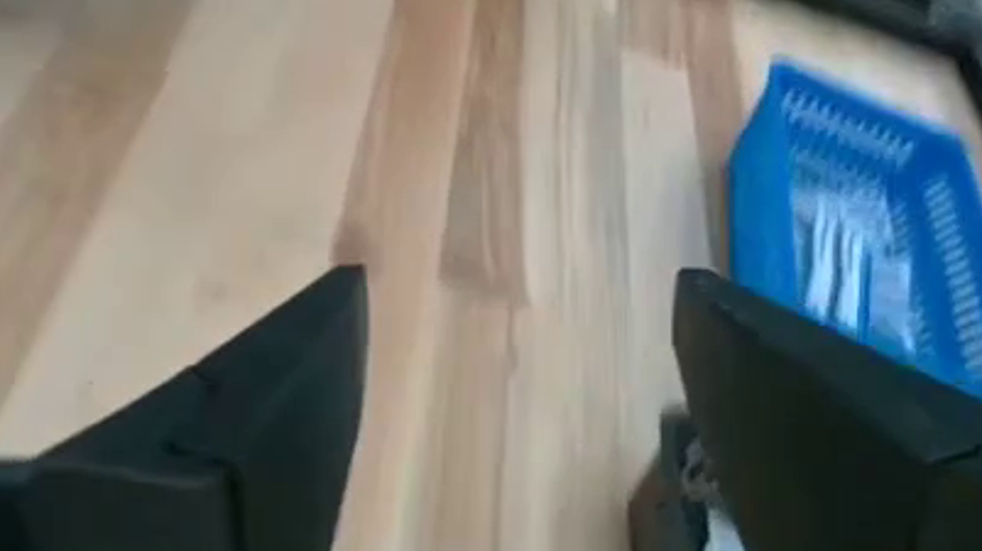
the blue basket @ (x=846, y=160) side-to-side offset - Right: 0.198 meters
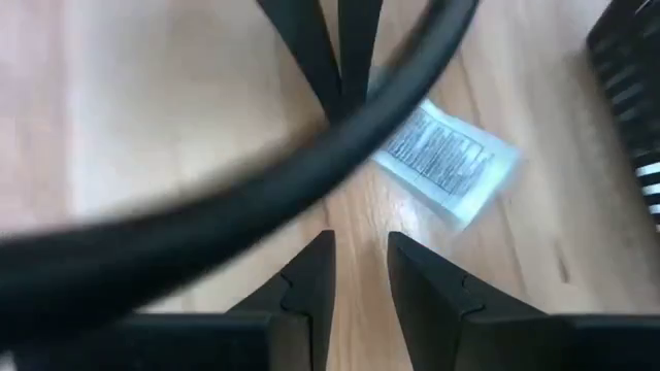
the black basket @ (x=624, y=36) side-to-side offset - Right: 0.087 meters
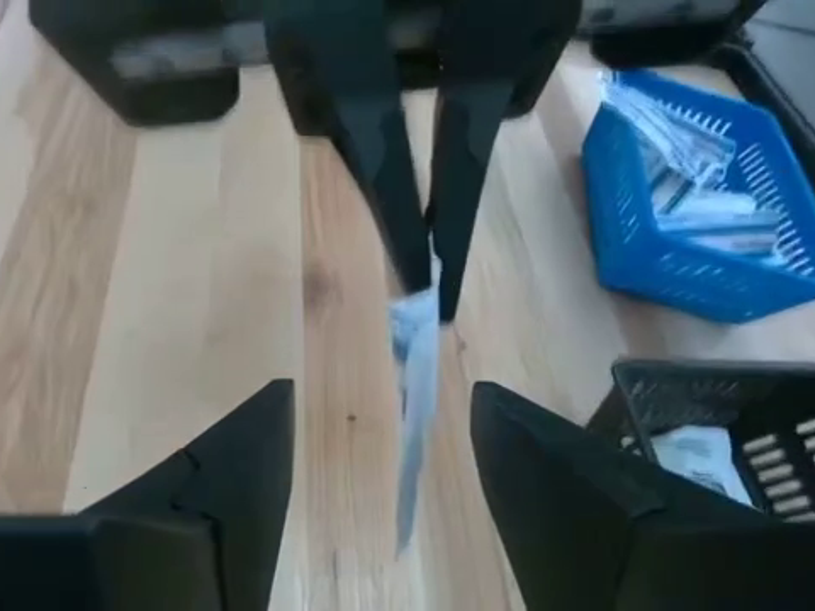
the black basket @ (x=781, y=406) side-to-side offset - Right: 0.189 meters
